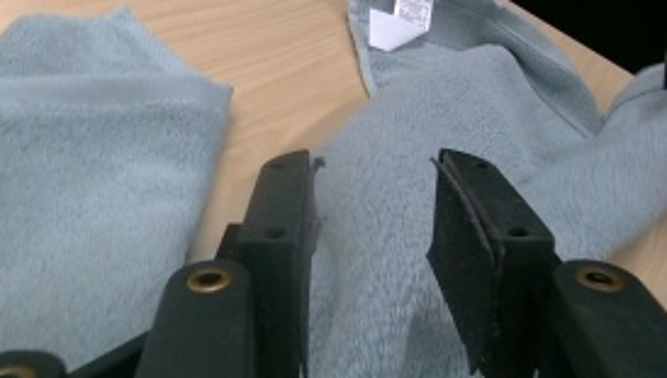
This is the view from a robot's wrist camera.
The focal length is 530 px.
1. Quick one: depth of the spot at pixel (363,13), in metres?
0.398 metres, roughly.
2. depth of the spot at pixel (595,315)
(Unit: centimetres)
It's 6.2 centimetres away.
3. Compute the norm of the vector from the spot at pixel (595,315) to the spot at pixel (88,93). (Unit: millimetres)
Just about 217 millimetres.
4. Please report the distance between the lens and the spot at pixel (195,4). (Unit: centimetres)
Roughly 34.6 centimetres.
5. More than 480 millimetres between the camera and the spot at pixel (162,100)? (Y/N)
N.
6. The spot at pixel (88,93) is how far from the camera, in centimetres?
It's about 22.2 centimetres away.
